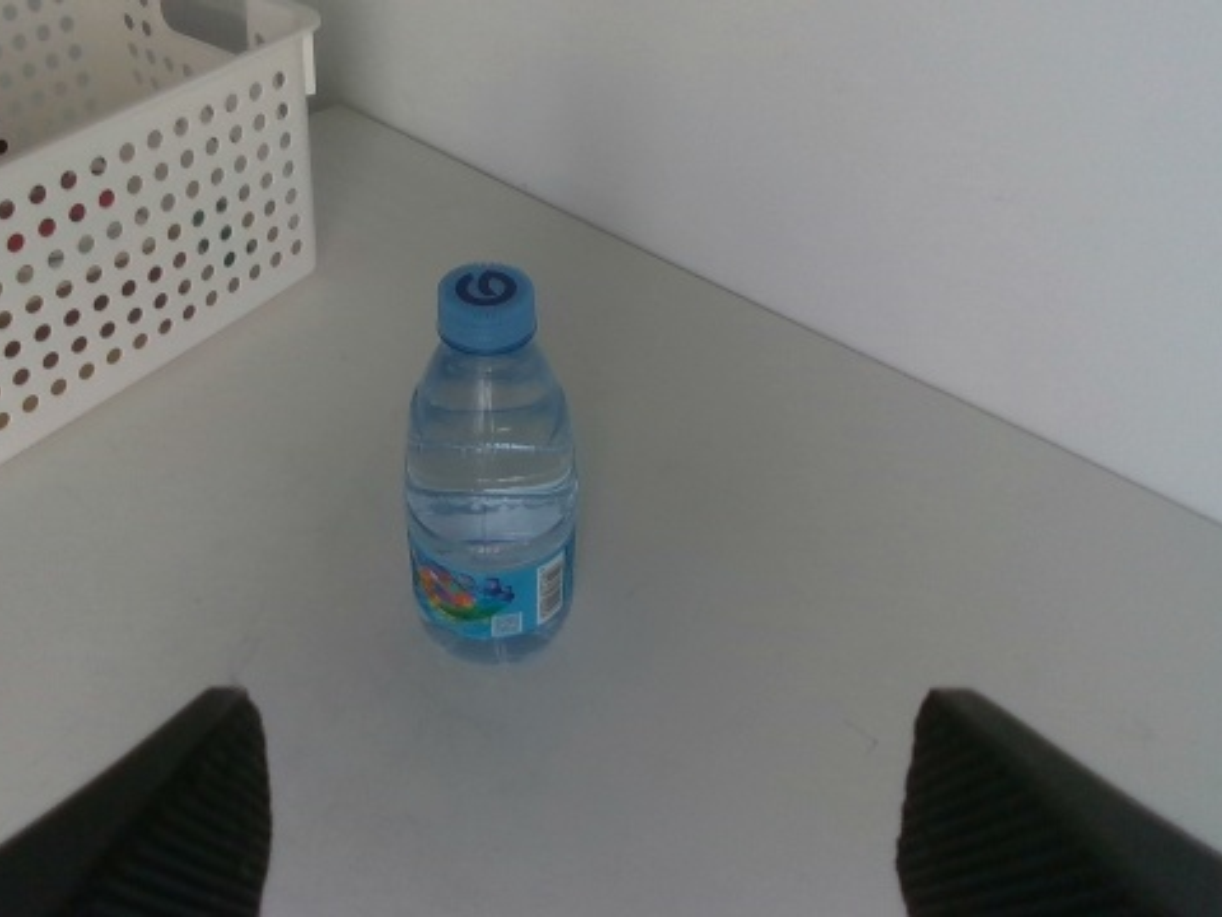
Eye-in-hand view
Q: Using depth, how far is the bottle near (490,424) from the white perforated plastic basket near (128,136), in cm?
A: 25 centimeters
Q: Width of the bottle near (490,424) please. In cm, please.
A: 6 centimeters
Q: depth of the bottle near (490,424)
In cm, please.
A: 38 centimeters
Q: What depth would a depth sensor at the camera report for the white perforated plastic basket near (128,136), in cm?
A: 52 centimeters
